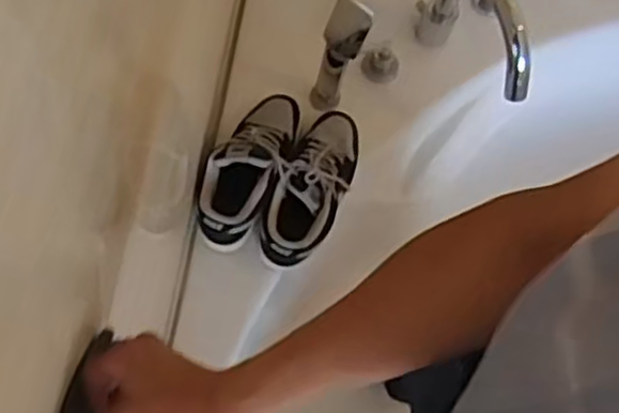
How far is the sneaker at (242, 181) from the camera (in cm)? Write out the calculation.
Edges: (287, 95), (209, 243)
True size parallel to the image plane ≈ 25.0 cm
Size in pixels = √((287 − 209)² + (243 − 95)²) = 167 px
Focal length ≈ 740 px
Depth = focal length × true size ÷ size in pixels = 740 × 25.0 ÷ 167 = 110.8 cm
